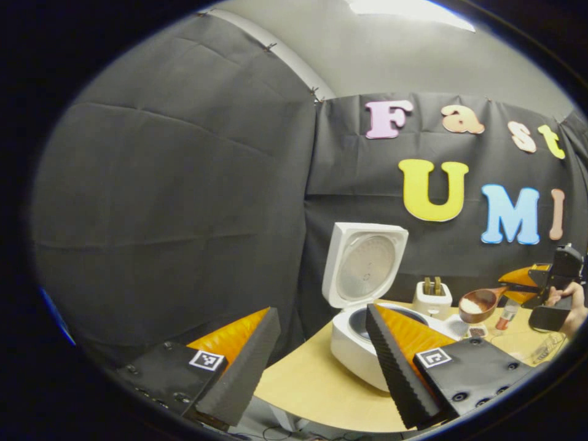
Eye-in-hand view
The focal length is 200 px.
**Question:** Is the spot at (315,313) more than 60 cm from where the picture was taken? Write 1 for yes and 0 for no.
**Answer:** 1

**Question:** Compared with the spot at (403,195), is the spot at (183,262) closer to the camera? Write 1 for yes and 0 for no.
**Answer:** 1

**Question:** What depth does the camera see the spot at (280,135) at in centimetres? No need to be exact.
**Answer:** 94

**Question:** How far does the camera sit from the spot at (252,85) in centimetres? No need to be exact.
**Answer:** 72

